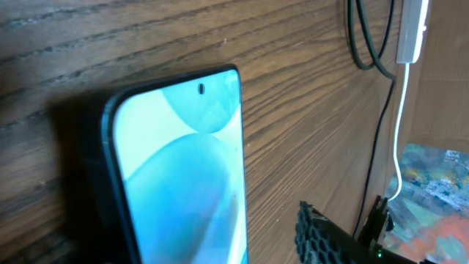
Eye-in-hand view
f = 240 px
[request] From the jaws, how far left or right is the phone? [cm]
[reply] left 1.8
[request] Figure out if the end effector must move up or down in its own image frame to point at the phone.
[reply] up
